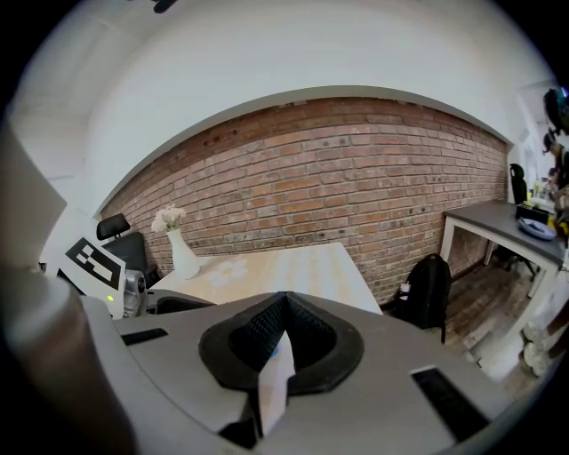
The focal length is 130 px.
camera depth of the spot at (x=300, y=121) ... 57 cm.
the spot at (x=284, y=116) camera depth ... 57 cm.
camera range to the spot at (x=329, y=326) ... 6 cm.
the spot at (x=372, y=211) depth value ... 66 cm.
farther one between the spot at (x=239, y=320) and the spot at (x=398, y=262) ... The spot at (x=398, y=262).
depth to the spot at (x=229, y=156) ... 66 cm.
